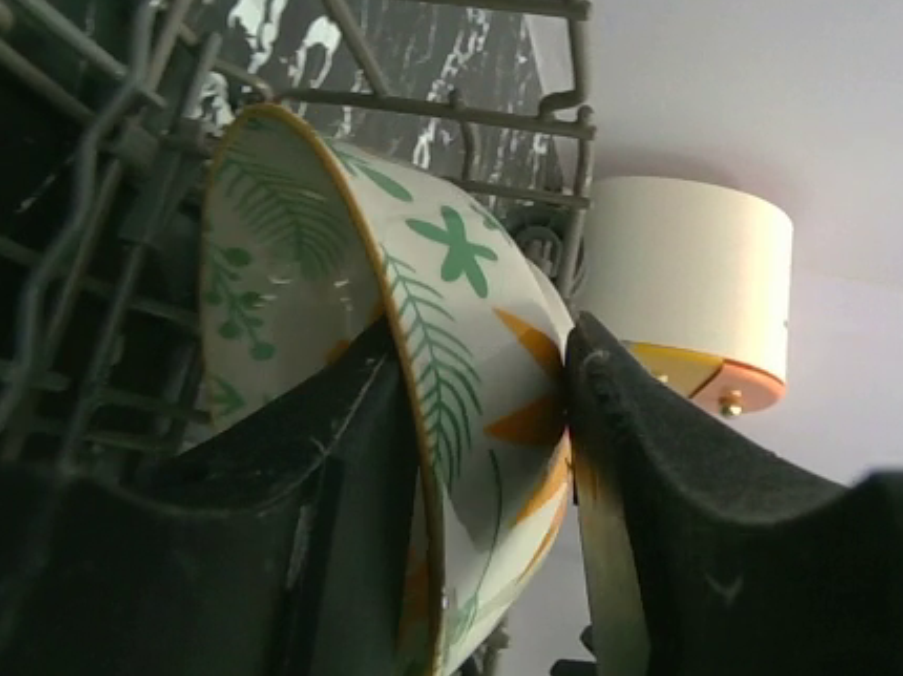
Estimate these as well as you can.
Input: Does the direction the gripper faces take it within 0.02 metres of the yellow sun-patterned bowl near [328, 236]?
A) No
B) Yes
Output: A) No
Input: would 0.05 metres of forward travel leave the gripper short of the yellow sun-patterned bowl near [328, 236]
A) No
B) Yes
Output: A) No
